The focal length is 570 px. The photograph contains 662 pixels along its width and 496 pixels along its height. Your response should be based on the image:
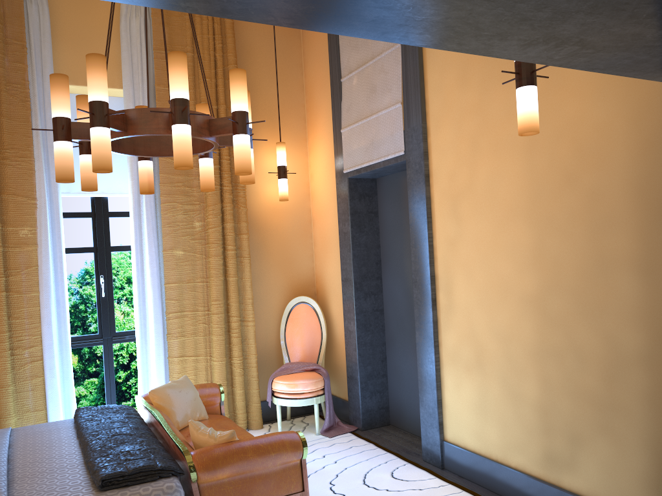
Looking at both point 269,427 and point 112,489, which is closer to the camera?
point 112,489

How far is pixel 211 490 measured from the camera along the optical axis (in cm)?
276

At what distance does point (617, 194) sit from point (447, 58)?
1542 mm

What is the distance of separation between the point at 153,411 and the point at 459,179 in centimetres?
237

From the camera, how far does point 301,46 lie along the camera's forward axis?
558 centimetres

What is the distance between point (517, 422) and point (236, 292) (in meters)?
2.62

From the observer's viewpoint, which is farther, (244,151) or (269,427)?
(269,427)

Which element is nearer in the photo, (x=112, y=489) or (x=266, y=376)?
(x=112, y=489)

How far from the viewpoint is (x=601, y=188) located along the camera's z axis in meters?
2.76

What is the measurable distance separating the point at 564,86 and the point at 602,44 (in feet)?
4.00

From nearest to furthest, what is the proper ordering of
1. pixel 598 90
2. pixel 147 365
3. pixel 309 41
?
pixel 598 90
pixel 147 365
pixel 309 41

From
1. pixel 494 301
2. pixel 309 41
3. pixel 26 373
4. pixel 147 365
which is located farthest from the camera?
pixel 309 41

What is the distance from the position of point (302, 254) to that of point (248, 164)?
8.75 ft

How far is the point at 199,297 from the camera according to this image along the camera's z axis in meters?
4.94

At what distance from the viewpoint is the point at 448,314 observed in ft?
12.6

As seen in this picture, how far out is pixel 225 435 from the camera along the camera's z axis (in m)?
2.83

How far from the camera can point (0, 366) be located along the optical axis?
13.7 feet

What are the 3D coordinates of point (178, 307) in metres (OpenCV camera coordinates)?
(-1.29, 0.40, 4.84)

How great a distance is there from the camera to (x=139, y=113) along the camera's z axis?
9.12ft

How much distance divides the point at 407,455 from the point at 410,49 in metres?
2.93

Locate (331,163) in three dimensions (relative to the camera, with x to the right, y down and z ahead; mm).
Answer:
(9, -871, 5177)

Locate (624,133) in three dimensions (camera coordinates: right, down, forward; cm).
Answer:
(135, -58, 264)

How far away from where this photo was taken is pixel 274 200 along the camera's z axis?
17.8 ft
